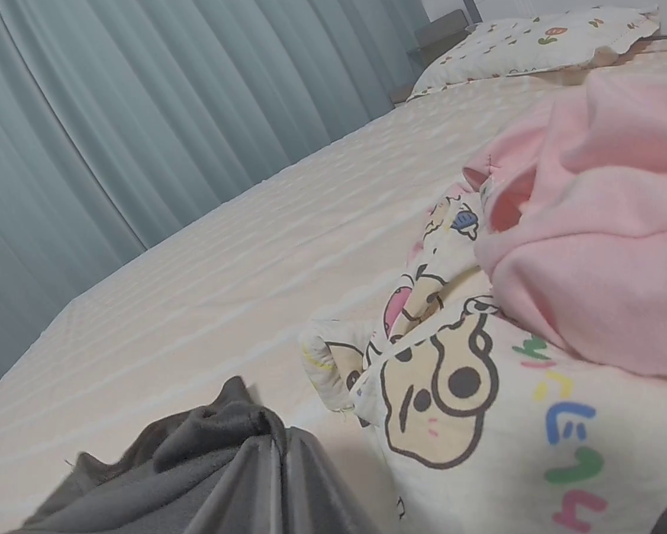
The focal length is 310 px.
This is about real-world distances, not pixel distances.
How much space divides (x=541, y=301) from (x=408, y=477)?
58mm

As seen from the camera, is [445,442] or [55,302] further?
[55,302]

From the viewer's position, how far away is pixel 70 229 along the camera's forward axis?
3.657 feet

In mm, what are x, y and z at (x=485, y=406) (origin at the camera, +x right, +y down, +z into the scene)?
(37, 32, 66)

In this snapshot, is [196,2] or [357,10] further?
[357,10]

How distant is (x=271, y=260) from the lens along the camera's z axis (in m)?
0.367

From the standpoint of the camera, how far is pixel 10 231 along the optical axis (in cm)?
100.7

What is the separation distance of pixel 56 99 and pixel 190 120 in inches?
25.39

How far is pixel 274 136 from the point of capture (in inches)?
49.22

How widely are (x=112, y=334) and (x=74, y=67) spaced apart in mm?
1306

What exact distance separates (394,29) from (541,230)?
1.630 meters

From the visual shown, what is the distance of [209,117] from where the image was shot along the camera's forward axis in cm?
114.3

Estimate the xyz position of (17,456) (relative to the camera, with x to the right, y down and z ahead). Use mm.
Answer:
(-366, 231, 203)

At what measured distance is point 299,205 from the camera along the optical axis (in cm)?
52.0

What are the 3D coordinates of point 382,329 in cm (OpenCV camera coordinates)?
(2.4, 3.0, 14.6)

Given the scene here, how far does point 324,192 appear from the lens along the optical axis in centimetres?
51.3

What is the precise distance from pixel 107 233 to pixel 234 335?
4.421 feet

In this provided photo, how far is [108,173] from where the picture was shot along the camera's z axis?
109.2 cm

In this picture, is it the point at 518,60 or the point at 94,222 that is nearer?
the point at 518,60

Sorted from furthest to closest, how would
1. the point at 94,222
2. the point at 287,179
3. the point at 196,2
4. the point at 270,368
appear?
1. the point at 94,222
2. the point at 196,2
3. the point at 287,179
4. the point at 270,368

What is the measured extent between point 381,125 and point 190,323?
29.85 inches

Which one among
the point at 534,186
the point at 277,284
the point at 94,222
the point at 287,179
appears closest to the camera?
the point at 534,186

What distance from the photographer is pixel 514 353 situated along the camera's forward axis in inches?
2.77
